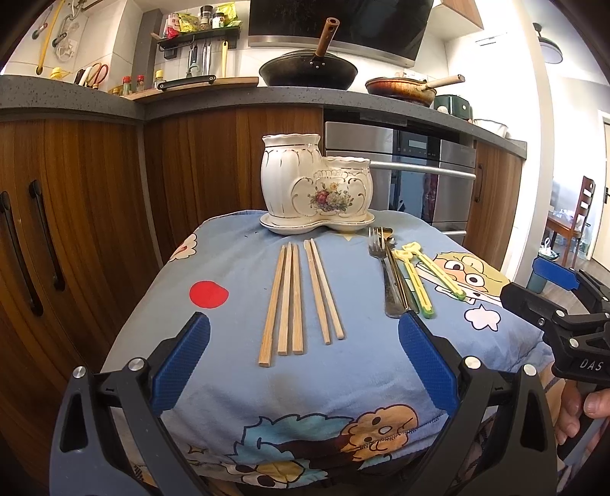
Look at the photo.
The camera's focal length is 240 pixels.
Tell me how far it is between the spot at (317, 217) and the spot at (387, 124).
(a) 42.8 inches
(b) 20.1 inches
b
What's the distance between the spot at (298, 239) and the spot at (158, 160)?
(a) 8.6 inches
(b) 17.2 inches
b
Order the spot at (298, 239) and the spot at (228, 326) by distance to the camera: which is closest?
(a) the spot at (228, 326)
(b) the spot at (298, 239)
a
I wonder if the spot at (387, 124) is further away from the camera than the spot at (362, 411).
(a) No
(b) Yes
b
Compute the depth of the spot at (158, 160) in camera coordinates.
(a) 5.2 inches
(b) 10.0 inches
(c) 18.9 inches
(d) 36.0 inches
c
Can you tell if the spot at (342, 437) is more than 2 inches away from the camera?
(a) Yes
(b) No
a
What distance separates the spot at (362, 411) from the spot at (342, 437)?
0.8 inches
